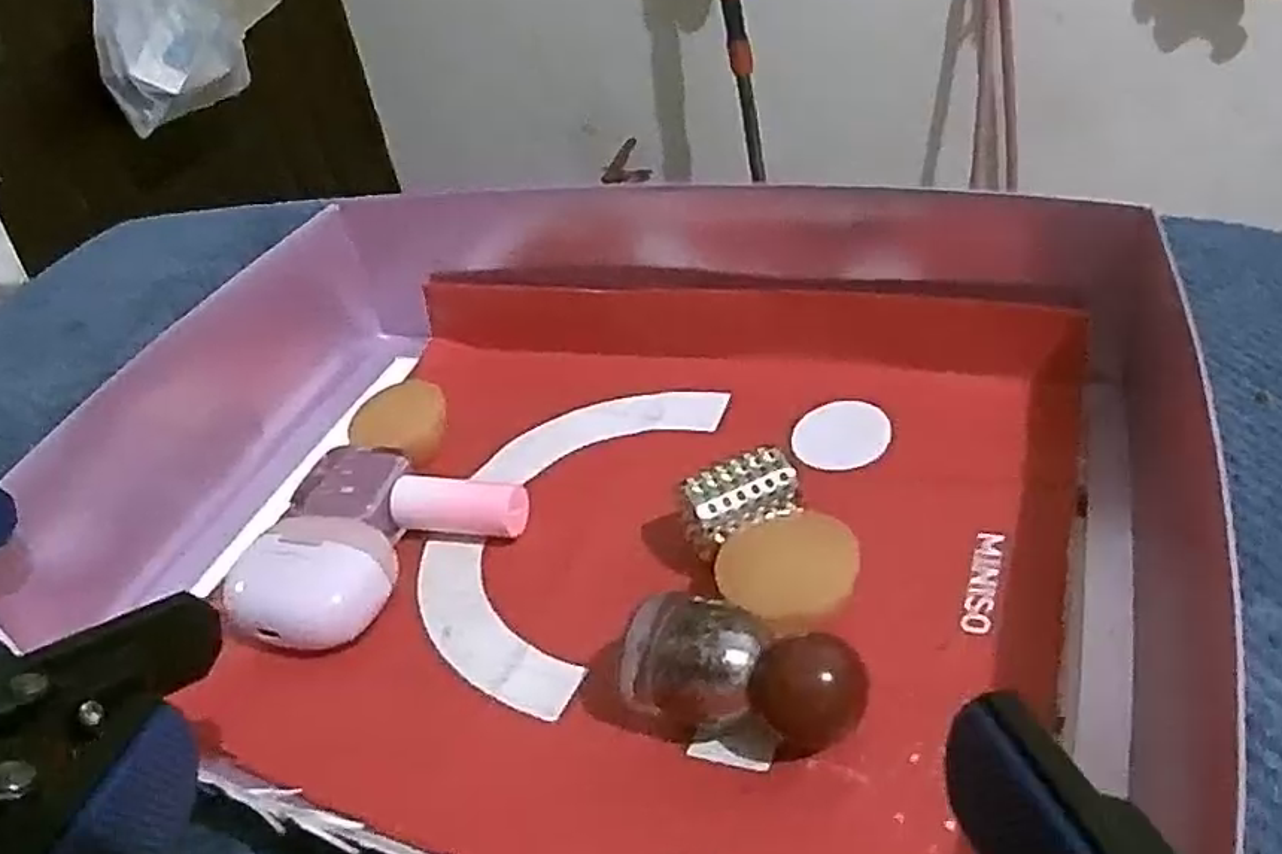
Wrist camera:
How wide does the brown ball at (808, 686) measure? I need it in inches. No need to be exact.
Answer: 1 inch.
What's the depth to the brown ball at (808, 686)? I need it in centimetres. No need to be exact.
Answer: 19 centimetres.
